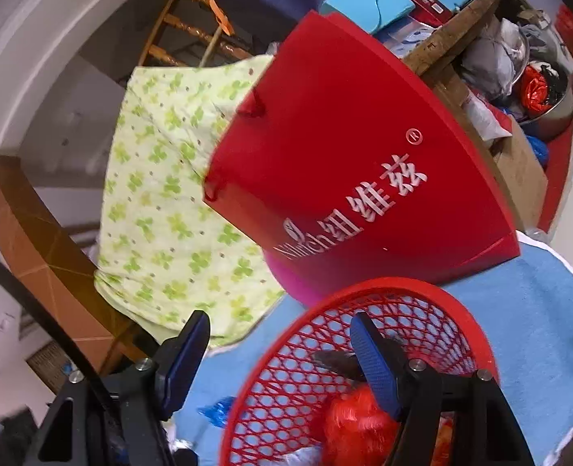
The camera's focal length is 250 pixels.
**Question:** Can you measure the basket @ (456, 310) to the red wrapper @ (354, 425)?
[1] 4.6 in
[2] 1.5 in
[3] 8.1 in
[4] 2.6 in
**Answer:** 1

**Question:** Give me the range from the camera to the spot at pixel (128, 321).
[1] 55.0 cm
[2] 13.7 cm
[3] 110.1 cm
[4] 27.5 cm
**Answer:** 3

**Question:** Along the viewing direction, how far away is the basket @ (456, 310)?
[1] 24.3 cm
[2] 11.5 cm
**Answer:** 2

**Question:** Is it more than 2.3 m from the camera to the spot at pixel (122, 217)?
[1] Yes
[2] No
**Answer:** 2

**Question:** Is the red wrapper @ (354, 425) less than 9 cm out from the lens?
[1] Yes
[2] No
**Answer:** 2

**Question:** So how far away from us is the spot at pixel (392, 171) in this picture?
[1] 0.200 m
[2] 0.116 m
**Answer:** 1

